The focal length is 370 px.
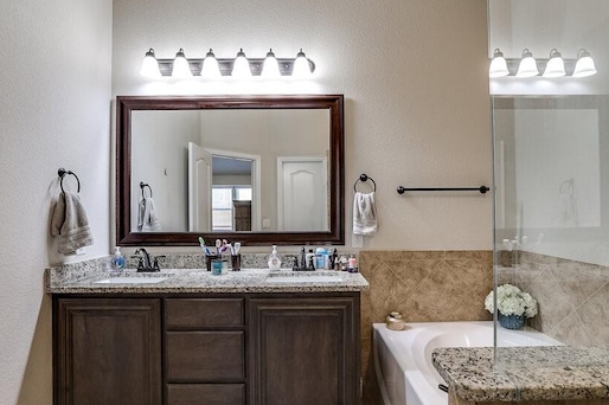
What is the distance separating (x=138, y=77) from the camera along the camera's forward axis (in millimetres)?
2663

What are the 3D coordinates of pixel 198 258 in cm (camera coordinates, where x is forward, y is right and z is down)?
(254, -71, 39)

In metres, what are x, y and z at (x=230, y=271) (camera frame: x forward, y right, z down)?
(2.44, -0.48, 0.46)

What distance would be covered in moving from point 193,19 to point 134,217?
142 cm

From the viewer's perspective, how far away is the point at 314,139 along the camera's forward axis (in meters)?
2.54

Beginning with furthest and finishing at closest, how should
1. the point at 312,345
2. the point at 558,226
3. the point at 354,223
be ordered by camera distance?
the point at 354,223 → the point at 312,345 → the point at 558,226

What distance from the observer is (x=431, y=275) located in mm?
2458

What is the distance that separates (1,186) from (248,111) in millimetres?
1405

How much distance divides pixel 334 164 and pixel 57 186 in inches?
62.9

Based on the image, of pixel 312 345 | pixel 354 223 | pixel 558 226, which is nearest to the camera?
pixel 558 226

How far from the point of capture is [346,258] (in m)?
2.43

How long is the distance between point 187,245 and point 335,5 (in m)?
1.93

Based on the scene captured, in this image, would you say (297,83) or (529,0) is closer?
(529,0)

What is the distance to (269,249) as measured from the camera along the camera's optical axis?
8.29 feet

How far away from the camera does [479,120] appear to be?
2.50 m

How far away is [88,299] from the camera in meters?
1.99

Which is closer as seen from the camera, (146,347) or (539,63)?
(539,63)

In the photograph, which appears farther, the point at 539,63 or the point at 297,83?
the point at 297,83

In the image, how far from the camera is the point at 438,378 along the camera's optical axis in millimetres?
1919

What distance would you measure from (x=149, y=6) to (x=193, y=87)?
626 millimetres

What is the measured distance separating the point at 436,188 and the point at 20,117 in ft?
7.65

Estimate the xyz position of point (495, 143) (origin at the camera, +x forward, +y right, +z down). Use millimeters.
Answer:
(968, 514, -156)

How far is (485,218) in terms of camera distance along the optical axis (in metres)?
2.47
